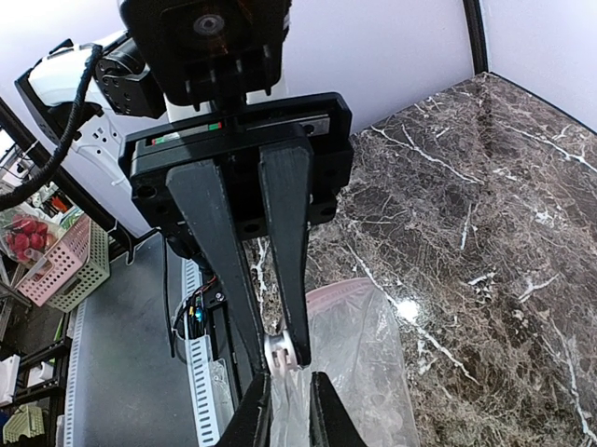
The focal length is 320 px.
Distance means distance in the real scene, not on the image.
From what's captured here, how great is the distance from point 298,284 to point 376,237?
392 millimetres

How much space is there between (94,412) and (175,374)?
227 mm

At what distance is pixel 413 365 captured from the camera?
335 mm

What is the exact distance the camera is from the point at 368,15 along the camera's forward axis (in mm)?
543

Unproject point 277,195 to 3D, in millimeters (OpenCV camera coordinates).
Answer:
(-4, -10, 109)

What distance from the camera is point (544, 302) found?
0.300 meters

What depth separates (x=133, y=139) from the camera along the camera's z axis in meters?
0.120

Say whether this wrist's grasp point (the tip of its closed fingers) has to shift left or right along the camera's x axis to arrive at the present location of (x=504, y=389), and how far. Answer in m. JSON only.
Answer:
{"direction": "right", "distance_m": 0.238}

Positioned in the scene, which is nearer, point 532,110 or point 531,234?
point 531,234

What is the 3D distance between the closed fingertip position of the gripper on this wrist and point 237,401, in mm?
362

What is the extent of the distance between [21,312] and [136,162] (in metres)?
3.715

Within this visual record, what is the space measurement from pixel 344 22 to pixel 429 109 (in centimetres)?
25.6

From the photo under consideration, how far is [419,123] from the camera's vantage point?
0.600 metres

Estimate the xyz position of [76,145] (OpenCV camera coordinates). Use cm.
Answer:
(-28.7, -10.6, 35.7)

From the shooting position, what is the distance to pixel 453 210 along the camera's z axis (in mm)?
442

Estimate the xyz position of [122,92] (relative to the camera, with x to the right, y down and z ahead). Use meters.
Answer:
(-0.120, -0.095, 0.195)

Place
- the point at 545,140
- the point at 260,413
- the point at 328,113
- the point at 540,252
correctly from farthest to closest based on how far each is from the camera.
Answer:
the point at 545,140 → the point at 540,252 → the point at 328,113 → the point at 260,413

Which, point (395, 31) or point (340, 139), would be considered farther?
point (395, 31)

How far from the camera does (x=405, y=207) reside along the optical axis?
488 millimetres

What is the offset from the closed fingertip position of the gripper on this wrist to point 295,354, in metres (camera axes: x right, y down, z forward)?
(0.001, -0.008, 0.007)

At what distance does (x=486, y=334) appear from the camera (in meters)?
0.315

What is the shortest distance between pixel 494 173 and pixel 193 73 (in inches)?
20.49

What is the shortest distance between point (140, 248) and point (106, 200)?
0.144 meters

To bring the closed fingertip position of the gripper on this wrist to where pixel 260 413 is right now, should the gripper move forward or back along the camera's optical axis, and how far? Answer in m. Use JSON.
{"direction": "back", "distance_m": 0.026}

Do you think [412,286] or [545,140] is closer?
[412,286]

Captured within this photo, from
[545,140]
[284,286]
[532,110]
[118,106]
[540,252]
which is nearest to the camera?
[284,286]

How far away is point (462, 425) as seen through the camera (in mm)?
265
